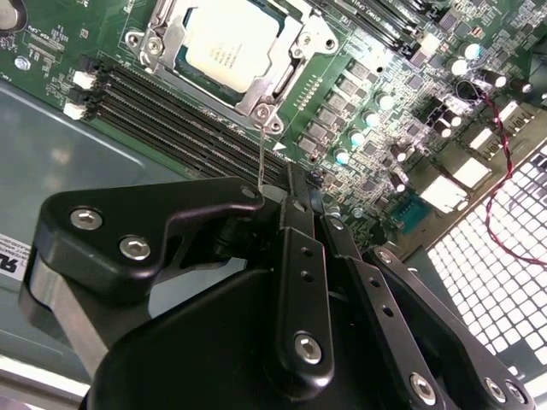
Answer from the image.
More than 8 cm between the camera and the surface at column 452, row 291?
Yes.

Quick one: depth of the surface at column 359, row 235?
25.0 cm.

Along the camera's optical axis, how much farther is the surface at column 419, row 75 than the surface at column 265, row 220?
7.9 cm.

